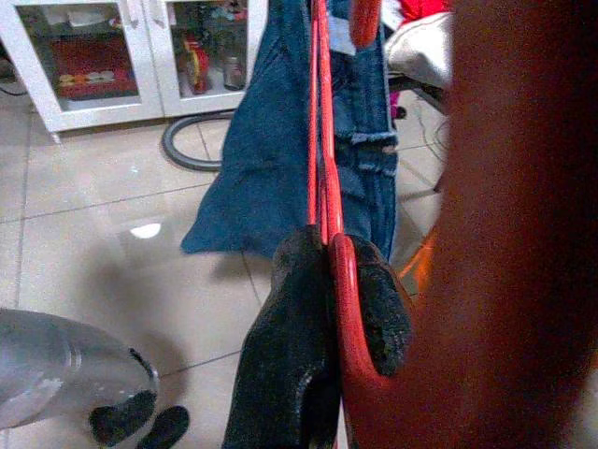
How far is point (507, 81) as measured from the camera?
4.9 centimetres

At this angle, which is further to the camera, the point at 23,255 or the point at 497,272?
the point at 23,255

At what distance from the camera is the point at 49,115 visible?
111.1cm

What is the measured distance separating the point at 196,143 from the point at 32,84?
18.11 inches

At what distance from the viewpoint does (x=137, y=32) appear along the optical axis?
1.032 metres

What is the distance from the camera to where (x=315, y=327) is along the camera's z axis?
6.2 centimetres

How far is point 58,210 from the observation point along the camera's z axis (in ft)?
3.333

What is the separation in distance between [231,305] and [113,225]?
0.392 metres

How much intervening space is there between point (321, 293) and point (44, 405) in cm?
36.6

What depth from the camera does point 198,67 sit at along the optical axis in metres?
1.220

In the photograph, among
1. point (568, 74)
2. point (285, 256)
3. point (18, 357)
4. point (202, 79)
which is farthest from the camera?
point (202, 79)

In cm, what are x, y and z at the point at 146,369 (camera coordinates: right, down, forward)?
(-19.9, 20.0, 51.0)

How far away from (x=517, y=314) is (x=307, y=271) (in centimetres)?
3.6

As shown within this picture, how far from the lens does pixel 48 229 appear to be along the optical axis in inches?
38.55

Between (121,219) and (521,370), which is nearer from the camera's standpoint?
(521,370)

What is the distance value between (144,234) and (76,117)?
470mm

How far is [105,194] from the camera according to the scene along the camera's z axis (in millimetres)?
1064

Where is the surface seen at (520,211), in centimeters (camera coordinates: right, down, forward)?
(3.0, -0.1, 4.9)

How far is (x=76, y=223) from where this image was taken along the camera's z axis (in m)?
0.997

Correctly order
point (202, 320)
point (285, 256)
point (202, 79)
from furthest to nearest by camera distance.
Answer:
point (202, 79)
point (202, 320)
point (285, 256)

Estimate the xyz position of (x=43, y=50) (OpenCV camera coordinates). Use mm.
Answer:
(-677, -463, 1025)

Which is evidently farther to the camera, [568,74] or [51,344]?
[51,344]

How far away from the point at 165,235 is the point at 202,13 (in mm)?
662
